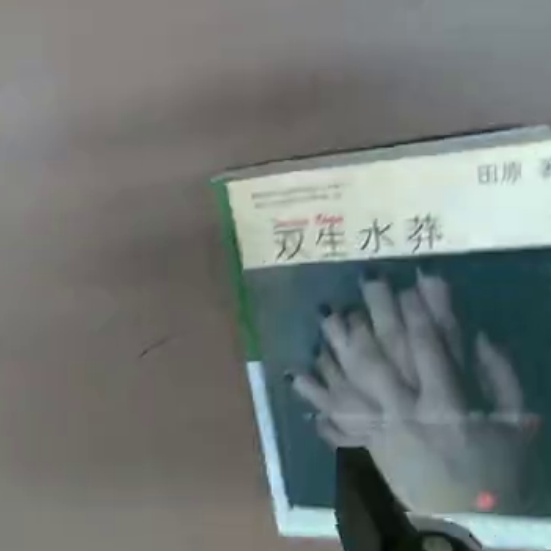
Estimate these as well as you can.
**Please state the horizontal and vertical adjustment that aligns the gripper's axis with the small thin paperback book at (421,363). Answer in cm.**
Right: 13.0 centimetres / down: 3.3 centimetres.

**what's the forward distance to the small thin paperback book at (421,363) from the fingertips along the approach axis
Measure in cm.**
17.0 centimetres.

